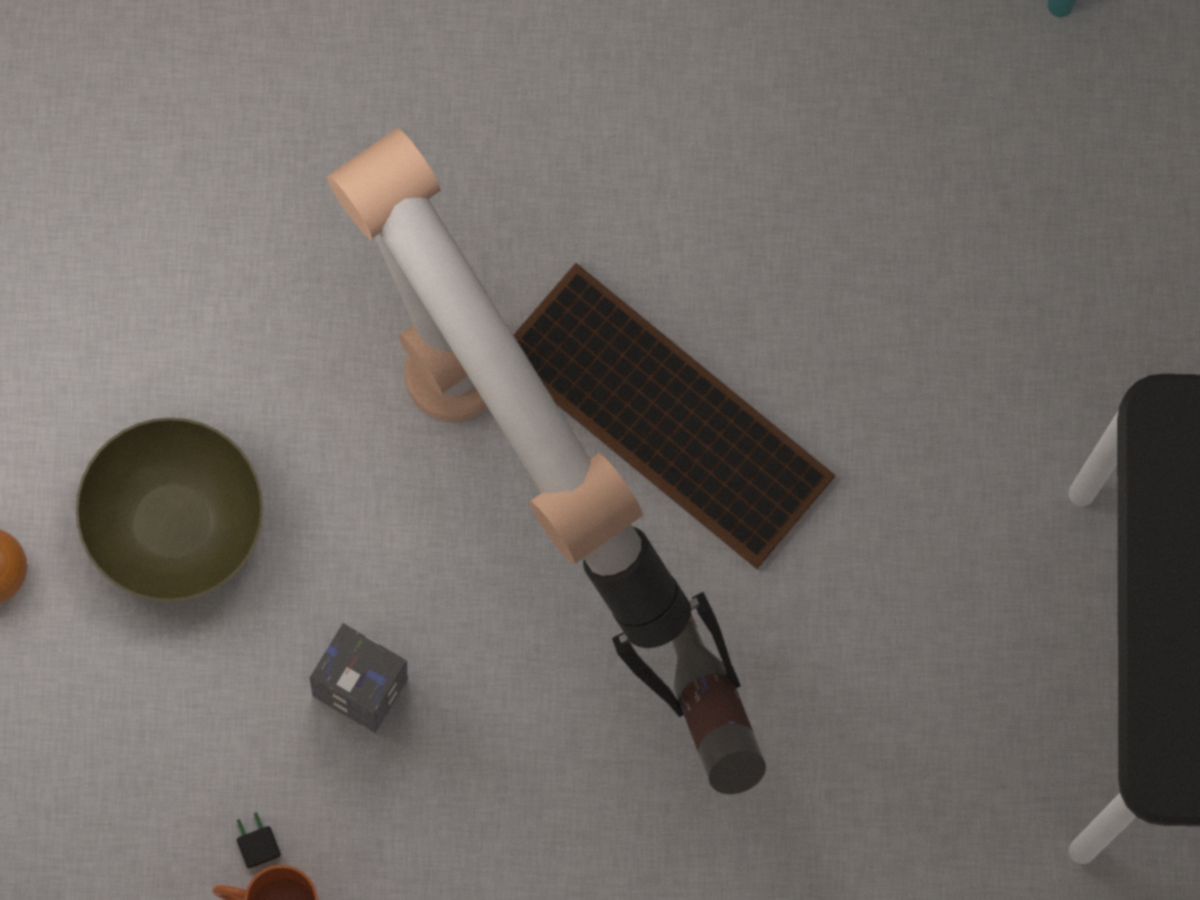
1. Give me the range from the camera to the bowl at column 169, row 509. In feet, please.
17 ft.
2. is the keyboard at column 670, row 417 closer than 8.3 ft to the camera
No.
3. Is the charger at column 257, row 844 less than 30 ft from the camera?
Yes.
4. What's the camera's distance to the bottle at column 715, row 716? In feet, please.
17 ft.
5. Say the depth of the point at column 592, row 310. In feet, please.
18 ft.
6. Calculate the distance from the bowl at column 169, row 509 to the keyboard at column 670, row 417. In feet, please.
2 ft.
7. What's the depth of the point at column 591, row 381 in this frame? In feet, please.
18 ft.
